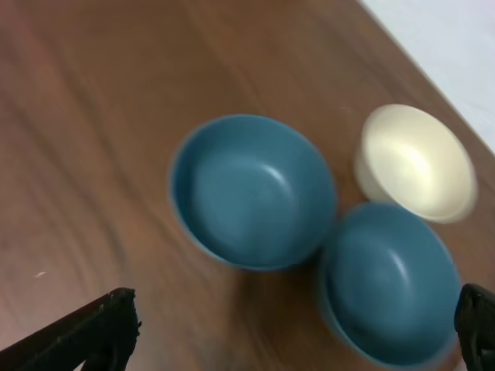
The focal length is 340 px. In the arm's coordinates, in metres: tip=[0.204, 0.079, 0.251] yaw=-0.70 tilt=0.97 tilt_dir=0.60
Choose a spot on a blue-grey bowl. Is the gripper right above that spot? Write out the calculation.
Blue-grey bowl: pixel (252, 191)
Going straight down, the gripper lands at: (187, 336)
Error right in the image: about 0.053 m
Error up in the image: about 0.159 m
Image right, in the arm's axes = (cos(yaw), sin(yaw)) = (cos(-0.70), sin(-0.70)) = (0.765, -0.644)
Image up, in the arm's axes = (-sin(yaw), cos(yaw)) = (0.644, 0.765)
Move = error right * image right + error up * image up = 0.053 * (0.765, -0.644) + 0.159 * (0.644, 0.765) = (0.143, 0.088) m
Target = tip + move = (0.204, 0.079) + (0.143, 0.088) = (0.347, 0.167) m
Length of the move = sqrt(0.143^2 + 0.088^2) = 0.168 m
Lined up (within 0.02 m)? 0.168 >= 0.02, so no
